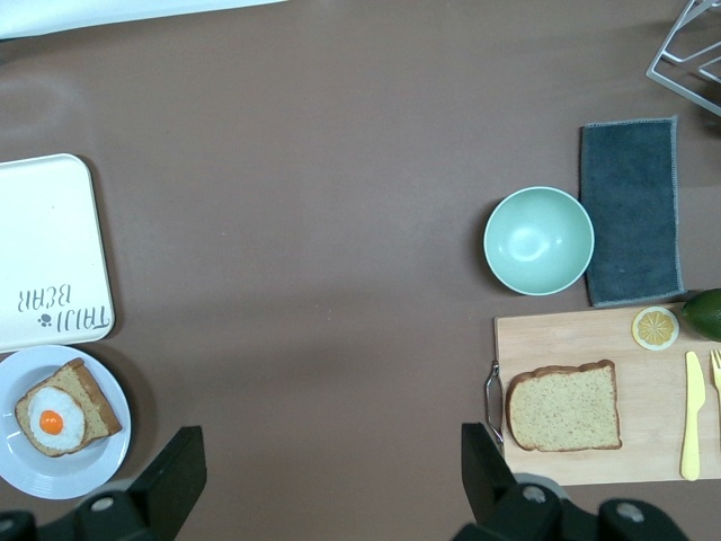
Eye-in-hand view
Q1. Of the two, the surface at [521, 493] and the surface at [337, 162], which is closest to the camera?
A1. The surface at [521, 493].

Q2. What's the depth of the surface at [542, 436] in this frame?
A2. About 22.7 inches.

Q3. Guess how far the surface at [570, 329] is from the lens.
A3. About 22.8 inches.

Q4. From the viewpoint of this shot, is the surface at [85, 434] under 13 inches away?
A4. No.

Q5. Give me the range from the camera to the surface at [274, 168].
A5. About 23.5 inches.

Q6. Can you tell how far the surface at [23, 222] is from the camera?
A6. About 24.4 inches.

